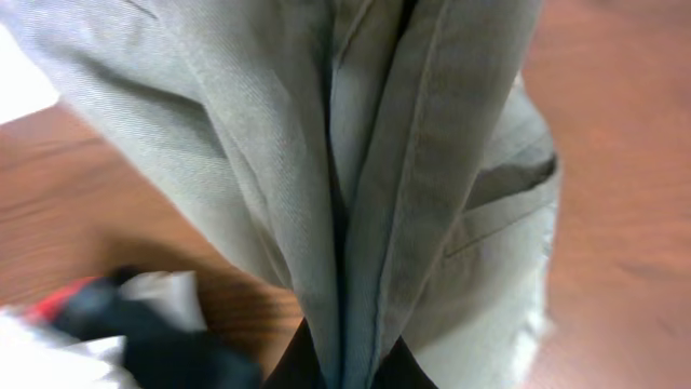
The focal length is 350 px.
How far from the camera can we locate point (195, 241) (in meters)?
0.38

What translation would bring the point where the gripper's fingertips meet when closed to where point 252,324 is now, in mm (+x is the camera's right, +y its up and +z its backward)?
(-94, -95, -252)

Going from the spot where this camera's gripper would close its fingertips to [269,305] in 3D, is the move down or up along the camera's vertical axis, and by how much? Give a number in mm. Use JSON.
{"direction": "down", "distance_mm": 75}

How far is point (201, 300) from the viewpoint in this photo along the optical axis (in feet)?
1.20

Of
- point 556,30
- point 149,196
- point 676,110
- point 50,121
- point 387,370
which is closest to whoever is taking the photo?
point 387,370

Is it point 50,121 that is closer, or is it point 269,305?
point 269,305

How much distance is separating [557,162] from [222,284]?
0.34 metres

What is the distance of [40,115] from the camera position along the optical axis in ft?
1.60

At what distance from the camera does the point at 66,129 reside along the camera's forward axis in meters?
0.47

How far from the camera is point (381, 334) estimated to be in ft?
0.24

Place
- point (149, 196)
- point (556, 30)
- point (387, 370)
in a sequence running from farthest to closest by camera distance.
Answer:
1. point (149, 196)
2. point (556, 30)
3. point (387, 370)

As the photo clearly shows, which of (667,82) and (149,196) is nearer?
(667,82)

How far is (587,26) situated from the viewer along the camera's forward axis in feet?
1.02

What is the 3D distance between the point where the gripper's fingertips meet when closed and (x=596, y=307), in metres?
0.27

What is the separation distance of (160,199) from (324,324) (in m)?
0.39

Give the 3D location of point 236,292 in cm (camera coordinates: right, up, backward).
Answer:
(-11.4, -9.9, -35.8)

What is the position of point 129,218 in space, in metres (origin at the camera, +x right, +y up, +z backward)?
(-0.260, -0.028, -0.412)

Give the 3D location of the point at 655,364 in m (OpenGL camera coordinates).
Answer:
(0.227, -0.125, -0.257)

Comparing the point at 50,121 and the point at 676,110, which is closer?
the point at 676,110

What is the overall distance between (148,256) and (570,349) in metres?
0.42

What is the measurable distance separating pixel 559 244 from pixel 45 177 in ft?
1.99

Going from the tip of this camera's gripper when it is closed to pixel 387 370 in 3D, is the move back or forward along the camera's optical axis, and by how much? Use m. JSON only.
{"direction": "back", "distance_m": 0.033}

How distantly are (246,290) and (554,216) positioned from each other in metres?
0.29

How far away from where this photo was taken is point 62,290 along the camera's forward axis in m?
0.42

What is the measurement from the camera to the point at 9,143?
494 mm

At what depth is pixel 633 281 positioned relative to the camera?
269 mm

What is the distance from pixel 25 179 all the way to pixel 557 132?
64.4 centimetres
